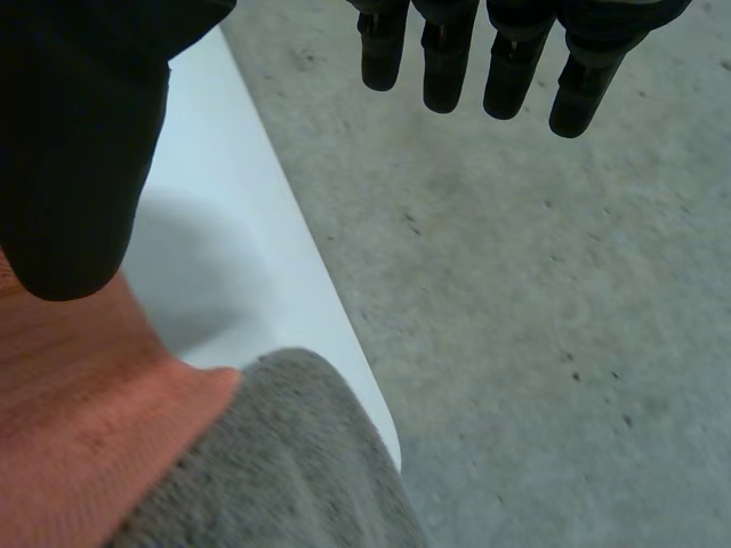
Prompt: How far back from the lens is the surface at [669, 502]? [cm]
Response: roughly 50.8 cm

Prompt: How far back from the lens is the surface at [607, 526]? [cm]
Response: roughly 52.4 cm

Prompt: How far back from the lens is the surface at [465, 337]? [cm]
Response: roughly 51.4 cm

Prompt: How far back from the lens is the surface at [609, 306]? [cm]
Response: roughly 48.4 cm

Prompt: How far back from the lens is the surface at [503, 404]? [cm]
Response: roughly 52.1 cm

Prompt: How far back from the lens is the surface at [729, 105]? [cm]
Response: roughly 43.4 cm

